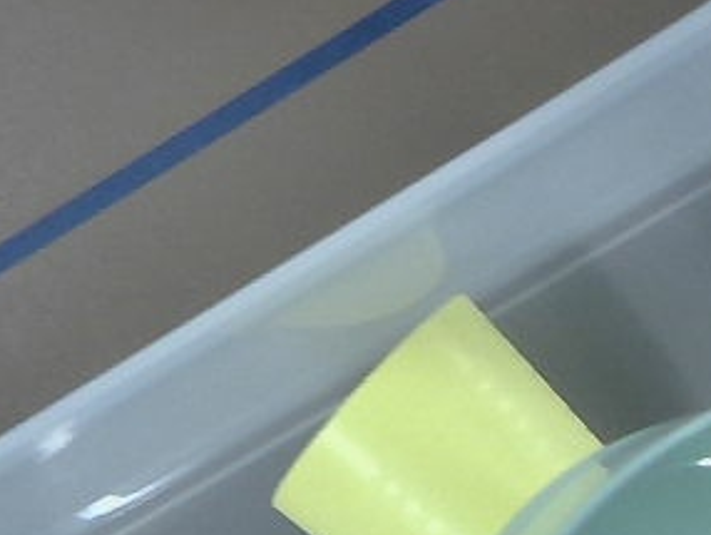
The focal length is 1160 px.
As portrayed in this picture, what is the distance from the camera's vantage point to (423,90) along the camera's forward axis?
1.204ft

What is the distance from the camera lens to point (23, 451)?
279 millimetres

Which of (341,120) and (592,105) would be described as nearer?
(592,105)

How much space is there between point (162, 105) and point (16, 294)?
0.082 m

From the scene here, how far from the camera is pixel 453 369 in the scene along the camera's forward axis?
0.922 feet

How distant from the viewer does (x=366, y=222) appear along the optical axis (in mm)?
261

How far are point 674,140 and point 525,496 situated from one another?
0.348 feet

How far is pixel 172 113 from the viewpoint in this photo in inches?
15.36

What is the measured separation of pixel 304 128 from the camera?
376mm

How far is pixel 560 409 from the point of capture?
0.953 feet

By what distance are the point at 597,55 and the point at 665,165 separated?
0.046m

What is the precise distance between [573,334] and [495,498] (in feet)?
0.273

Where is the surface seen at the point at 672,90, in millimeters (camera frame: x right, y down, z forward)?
(76, -42, 274)

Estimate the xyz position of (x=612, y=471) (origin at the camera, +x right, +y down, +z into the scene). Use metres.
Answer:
(0.041, 0.033, 0.188)

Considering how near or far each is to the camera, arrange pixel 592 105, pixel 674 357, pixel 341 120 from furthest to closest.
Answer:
pixel 341 120, pixel 674 357, pixel 592 105

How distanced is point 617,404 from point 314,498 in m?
0.098

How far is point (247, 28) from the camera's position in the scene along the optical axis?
38.8 centimetres

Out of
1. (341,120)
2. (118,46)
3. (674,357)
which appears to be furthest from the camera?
(118,46)

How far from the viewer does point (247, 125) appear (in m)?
0.382

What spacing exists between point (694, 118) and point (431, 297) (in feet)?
0.287

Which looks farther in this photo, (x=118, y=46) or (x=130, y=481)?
(x=118, y=46)

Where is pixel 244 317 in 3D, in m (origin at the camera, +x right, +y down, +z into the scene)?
(-0.026, 0.011, 0.269)
